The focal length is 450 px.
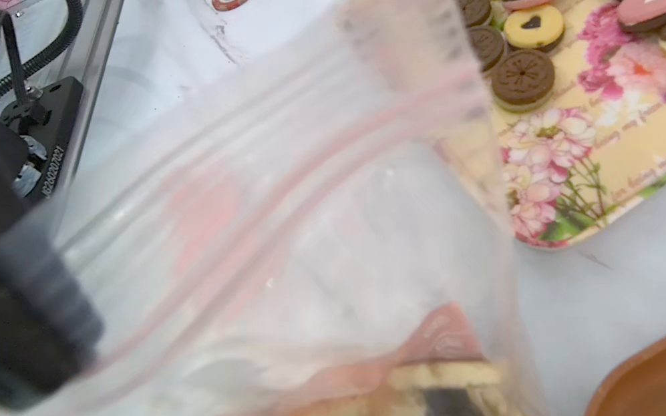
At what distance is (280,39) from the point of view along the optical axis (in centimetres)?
33.1

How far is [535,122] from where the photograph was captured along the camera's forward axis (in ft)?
0.666

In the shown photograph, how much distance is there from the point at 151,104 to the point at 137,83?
3.7 centimetres

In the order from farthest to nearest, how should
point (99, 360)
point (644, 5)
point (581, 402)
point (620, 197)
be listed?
point (644, 5)
point (620, 197)
point (581, 402)
point (99, 360)

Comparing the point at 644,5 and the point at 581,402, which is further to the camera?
the point at 644,5

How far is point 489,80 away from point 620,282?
11.7 cm

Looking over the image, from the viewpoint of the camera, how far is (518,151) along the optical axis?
199mm

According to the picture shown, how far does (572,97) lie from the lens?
0.661 ft

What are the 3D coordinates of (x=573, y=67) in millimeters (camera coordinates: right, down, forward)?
(121, -66, 210)

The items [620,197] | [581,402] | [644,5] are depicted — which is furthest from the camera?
[644,5]

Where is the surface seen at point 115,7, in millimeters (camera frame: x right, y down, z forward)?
(-200, -177, 467)

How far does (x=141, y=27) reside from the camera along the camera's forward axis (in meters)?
0.424

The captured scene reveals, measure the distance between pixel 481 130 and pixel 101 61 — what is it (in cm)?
33.8

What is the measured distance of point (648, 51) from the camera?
0.197 meters

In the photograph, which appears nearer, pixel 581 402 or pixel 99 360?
pixel 99 360

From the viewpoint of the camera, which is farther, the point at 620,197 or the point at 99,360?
the point at 620,197

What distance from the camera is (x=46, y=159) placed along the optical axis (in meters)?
0.340

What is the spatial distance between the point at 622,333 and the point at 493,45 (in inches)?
5.84

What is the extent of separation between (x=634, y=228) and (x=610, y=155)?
34 millimetres

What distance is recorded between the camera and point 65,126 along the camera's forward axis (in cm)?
35.9

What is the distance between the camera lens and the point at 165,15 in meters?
0.420

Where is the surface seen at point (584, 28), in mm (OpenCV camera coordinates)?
(133, -89, 220)

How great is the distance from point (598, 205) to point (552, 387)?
7.2 centimetres
